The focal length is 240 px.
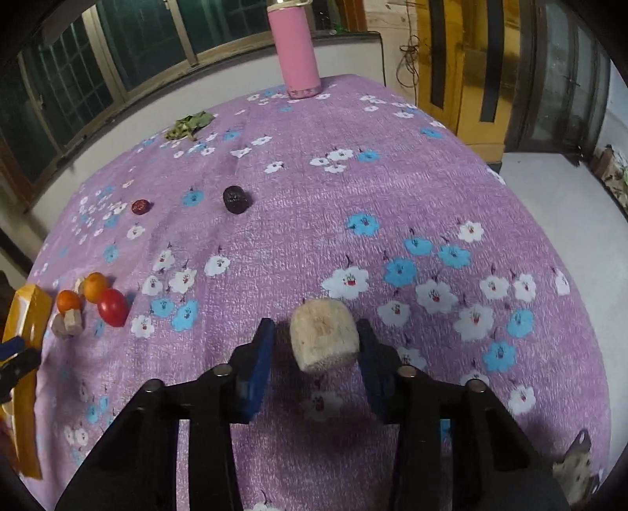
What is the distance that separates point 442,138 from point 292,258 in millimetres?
209

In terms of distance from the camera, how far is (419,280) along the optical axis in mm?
134

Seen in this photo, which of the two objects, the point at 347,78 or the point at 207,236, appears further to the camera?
the point at 347,78

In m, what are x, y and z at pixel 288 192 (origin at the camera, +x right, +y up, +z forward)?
(-0.020, 0.059, 0.200)

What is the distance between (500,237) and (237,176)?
244mm

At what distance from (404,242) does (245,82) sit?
115.1 centimetres

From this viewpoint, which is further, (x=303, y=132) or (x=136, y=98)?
(x=136, y=98)

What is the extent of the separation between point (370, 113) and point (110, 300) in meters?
0.352

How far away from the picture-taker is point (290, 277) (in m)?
0.150

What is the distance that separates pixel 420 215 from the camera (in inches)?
6.31

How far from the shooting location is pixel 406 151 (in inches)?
8.12

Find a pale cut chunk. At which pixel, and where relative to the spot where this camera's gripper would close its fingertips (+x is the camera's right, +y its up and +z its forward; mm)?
(325,340), offset (4, 5, -35)

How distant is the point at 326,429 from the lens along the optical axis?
0.096m

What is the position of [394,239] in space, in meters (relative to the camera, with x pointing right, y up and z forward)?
(0.054, 0.015, 0.153)

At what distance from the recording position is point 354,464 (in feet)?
0.271

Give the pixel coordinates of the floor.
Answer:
(568,204)

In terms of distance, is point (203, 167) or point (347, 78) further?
point (347, 78)

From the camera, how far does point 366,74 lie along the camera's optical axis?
90.7 centimetres

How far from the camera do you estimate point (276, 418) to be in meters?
0.103
